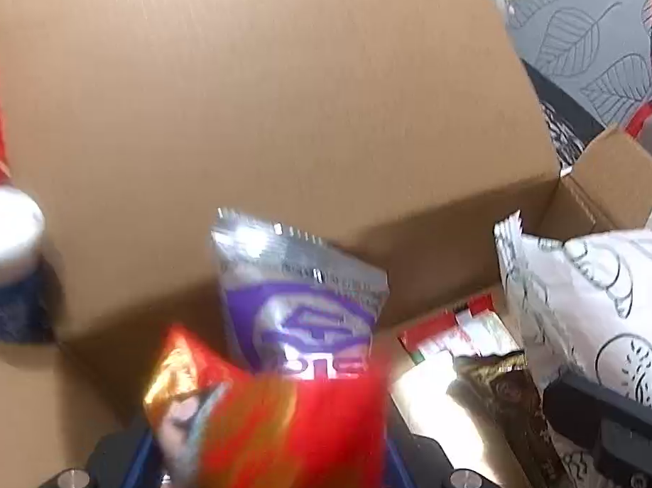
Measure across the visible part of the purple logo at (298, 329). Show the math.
Actual span ≈ 4.1 cm
Edges: (231, 323), (371, 336)
Apparent span = √((371 − 231)² + (336 − 323)²) = 141 px
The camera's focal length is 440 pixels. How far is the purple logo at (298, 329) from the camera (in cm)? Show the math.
Distance from the camera = focal length × actual span ÷ apparent span = 440 × 4.1 ÷ 141 = 12.8 cm
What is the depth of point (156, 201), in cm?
14.3
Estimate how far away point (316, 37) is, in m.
0.149
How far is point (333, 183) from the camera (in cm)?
15.3
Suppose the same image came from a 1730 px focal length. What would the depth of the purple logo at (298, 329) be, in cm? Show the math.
Distance from the camera = focal length × actual span ÷ apparent span = 1730 × 4.1 ÷ 141 = 50.3 cm
